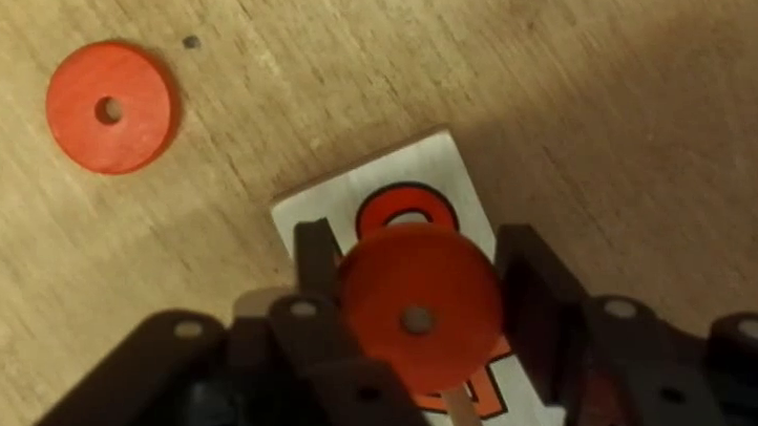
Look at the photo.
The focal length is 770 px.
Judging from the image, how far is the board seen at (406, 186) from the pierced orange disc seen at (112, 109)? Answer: 85 mm or so.
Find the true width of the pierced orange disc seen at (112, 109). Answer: About 36 mm, judging by the image.
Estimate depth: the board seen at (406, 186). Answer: 215 mm from the camera.
